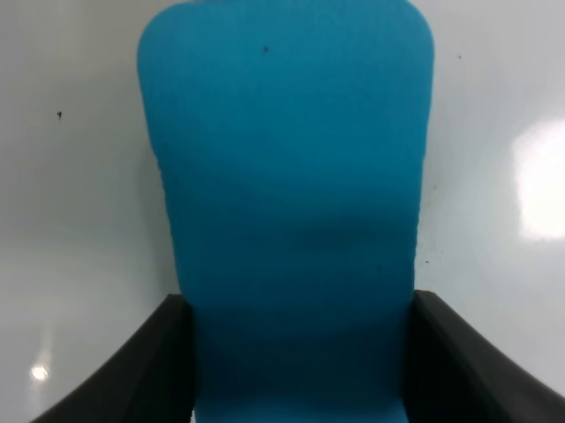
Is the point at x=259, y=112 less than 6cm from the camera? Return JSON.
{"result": false}
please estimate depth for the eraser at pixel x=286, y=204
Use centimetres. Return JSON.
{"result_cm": 10.9}
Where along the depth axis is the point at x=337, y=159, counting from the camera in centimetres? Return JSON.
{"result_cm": 10.6}
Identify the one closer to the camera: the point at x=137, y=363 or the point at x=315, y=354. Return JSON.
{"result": "point at x=137, y=363"}
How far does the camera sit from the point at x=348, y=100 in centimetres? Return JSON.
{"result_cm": 10.3}
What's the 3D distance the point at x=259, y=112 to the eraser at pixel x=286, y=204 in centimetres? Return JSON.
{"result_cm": 1.9}
